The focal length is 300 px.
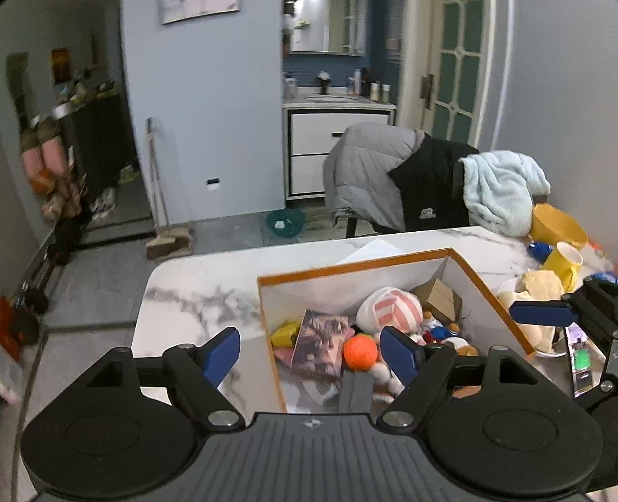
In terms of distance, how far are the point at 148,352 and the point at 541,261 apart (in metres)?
0.85

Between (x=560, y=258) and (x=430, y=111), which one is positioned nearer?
(x=560, y=258)

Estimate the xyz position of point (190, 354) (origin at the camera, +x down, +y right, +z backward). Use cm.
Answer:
(3.8, -4.3, -9.8)

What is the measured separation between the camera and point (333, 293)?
408mm

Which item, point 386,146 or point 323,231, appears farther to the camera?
point 323,231

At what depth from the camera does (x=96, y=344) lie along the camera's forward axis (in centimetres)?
117.5

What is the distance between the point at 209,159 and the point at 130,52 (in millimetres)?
873

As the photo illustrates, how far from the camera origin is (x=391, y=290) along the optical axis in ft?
1.25

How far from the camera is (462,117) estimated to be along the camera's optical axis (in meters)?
1.39

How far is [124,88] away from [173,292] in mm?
3404

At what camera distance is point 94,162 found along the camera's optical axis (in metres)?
2.22

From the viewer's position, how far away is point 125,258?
1.72 meters

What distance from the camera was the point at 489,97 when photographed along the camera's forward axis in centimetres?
100.8

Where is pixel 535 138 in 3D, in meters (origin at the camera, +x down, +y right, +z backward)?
(-0.446, 0.875, -0.846)

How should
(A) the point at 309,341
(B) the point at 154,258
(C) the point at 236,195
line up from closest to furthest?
(A) the point at 309,341, (B) the point at 154,258, (C) the point at 236,195

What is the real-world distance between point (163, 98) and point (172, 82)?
0.11 m

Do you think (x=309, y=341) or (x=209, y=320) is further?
(x=209, y=320)

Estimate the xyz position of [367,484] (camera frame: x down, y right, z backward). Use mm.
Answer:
(41, 10, -40)

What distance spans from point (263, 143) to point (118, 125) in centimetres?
217.5

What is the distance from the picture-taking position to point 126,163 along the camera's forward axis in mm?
2921

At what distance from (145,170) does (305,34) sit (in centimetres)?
155.5

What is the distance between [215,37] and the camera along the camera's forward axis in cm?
126.7

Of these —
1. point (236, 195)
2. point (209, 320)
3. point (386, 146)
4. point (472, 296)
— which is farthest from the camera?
point (236, 195)
